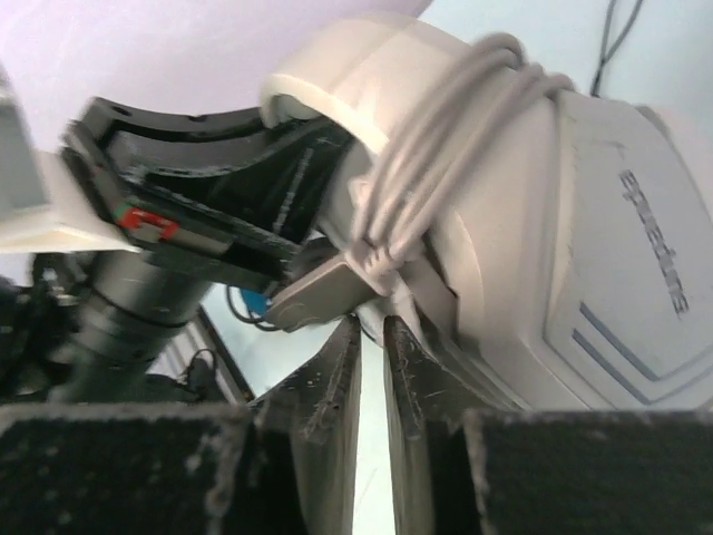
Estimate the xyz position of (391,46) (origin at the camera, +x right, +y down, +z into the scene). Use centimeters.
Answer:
(1.0, -6.2, 13.4)

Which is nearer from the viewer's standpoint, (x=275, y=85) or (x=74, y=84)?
(x=275, y=85)

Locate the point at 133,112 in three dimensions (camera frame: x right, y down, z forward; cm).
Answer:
(-9.2, -6.4, 20.0)

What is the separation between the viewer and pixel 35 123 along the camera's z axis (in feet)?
1.891

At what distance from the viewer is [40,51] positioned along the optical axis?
0.538 m

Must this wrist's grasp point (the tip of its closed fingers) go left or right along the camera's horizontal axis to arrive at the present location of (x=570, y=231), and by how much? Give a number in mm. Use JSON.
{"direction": "right", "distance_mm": 49}

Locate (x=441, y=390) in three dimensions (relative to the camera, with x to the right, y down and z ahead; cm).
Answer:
(1.5, 2.2, 8.6)

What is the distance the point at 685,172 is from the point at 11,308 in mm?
245

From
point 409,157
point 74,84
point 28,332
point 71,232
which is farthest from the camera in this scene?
point 74,84

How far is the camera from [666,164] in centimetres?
12.8

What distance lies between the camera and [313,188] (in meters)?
0.235

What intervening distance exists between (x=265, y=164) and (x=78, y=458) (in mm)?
185

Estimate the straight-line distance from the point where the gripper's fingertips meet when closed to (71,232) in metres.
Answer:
0.100

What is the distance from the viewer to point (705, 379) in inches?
5.19

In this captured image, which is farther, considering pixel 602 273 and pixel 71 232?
pixel 71 232

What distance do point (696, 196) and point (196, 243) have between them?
17.1cm

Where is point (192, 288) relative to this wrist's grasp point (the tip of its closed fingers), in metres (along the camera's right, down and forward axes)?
(-0.076, -0.009, 0.063)

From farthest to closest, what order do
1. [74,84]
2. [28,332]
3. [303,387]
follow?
[74,84]
[28,332]
[303,387]

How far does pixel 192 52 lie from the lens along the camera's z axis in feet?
2.051

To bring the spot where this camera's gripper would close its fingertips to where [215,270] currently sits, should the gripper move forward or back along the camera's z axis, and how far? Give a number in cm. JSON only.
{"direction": "forward", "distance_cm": 5.5}

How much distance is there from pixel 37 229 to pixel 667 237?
0.598 ft

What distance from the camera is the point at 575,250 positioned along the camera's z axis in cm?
11.8

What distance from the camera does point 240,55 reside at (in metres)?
0.660

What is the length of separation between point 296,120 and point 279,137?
13mm

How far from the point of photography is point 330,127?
0.223 metres

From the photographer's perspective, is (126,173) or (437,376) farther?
(126,173)

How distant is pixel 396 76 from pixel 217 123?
0.116m
